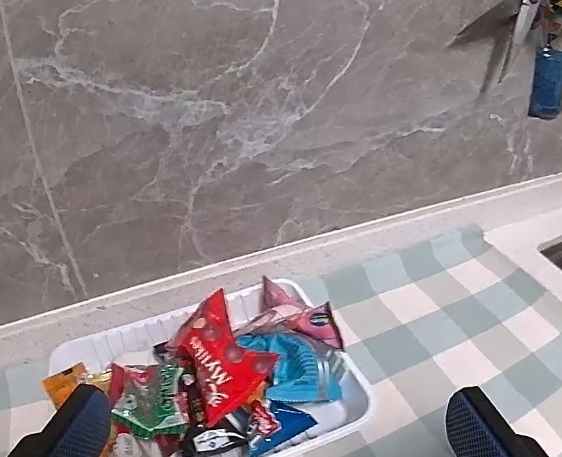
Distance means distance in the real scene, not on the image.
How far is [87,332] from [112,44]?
28.3 centimetres

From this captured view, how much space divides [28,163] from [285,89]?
0.24m

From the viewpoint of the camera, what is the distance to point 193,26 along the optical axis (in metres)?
0.33

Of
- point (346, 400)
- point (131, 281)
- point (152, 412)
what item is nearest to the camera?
point (152, 412)

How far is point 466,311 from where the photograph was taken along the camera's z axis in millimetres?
449

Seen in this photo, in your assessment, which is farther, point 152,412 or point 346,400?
point 346,400

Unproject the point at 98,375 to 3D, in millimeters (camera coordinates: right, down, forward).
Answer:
(-173, 136, 364)

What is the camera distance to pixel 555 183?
0.62 metres

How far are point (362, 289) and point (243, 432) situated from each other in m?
0.23

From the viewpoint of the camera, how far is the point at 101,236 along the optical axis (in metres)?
0.38

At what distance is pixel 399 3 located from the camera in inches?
15.06

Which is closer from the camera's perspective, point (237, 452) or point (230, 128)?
point (237, 452)

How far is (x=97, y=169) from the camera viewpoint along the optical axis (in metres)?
0.35

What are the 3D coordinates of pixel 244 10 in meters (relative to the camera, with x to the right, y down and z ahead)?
(-0.031, -0.188, 0.336)

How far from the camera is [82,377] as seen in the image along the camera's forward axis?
329 millimetres

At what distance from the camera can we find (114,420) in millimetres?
292

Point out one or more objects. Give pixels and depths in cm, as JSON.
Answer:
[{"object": "white tray", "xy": [353, 423], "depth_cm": 31.0}]

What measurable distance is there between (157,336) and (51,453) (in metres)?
0.36
